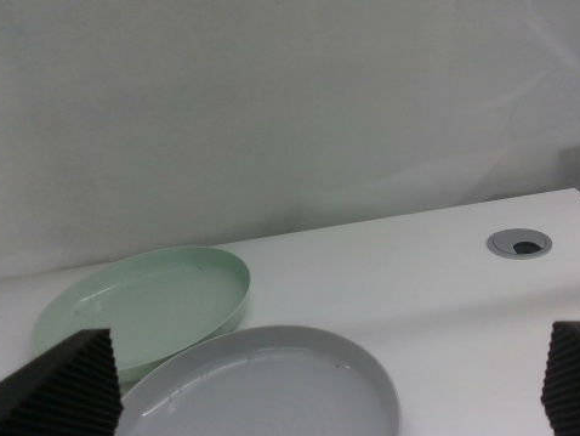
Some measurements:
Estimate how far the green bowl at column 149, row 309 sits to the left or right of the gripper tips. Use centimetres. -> 16.0 centimetres left
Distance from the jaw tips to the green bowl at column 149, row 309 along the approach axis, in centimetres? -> about 35.1 centimetres
